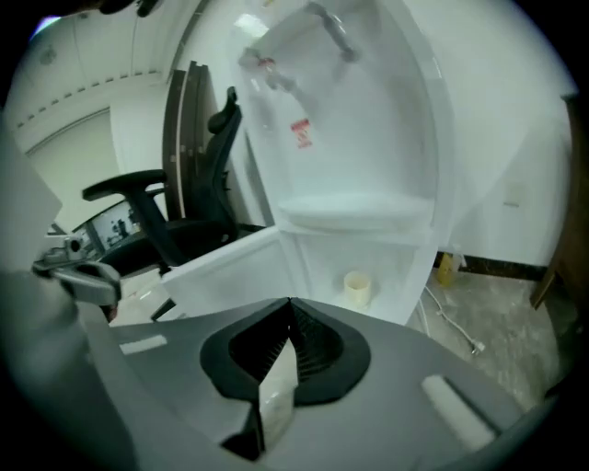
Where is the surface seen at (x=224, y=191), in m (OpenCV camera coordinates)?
(-0.269, -0.157, 0.484)

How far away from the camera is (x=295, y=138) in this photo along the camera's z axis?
185mm

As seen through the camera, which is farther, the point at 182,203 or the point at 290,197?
the point at 182,203

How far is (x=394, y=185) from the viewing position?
0.458 feet

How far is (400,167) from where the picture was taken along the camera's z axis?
12.6 centimetres

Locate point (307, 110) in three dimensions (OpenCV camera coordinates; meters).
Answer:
(0.017, -0.164, 0.150)

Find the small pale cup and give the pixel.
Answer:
(356, 288)

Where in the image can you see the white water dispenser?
(359,139)

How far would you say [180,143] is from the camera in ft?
2.253

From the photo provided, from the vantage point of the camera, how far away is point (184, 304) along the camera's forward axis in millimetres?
217

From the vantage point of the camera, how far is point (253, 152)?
0.217m

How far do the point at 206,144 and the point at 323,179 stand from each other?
110.1cm

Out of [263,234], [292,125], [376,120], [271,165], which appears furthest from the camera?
[263,234]

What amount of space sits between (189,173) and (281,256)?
0.960m

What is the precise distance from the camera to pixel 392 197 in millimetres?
145

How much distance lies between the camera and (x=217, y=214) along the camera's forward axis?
19.05 inches

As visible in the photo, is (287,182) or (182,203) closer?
(287,182)

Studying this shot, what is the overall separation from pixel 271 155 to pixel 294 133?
2.09 inches

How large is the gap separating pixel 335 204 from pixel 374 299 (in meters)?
0.267

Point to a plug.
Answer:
(478, 347)
